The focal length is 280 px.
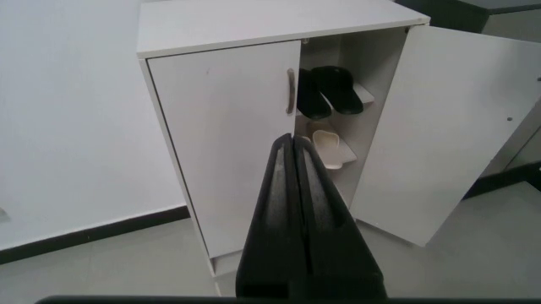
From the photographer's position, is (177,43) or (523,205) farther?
(523,205)

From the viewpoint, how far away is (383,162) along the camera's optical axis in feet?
2.389

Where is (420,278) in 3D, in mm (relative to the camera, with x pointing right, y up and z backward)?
(520, -423, -948)

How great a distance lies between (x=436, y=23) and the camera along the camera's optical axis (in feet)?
2.118

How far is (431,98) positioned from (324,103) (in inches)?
8.75

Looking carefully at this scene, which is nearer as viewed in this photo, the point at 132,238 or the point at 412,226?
the point at 412,226

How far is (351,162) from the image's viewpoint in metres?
0.867

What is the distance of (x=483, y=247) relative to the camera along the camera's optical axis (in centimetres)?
103.4

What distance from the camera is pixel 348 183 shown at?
90.7 centimetres

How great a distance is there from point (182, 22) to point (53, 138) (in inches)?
20.54

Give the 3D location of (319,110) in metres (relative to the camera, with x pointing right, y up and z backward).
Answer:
(0.116, 0.102, -0.634)

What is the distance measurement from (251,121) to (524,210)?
1291 mm

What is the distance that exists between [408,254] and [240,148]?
0.812 meters

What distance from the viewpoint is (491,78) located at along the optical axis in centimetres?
50.2

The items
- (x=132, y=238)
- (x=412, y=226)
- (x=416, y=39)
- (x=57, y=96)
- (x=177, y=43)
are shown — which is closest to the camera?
(x=177, y=43)

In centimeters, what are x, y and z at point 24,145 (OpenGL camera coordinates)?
(-62.2, 2.4, -71.0)

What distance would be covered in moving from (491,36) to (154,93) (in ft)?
1.843

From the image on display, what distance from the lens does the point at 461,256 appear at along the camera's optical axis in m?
1.007

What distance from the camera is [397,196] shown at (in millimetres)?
773

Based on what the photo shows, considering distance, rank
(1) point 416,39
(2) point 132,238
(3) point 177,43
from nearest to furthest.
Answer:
(3) point 177,43, (1) point 416,39, (2) point 132,238

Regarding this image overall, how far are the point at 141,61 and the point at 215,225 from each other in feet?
1.479

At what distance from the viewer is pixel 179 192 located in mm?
987

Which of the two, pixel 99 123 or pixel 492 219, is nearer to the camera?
pixel 99 123
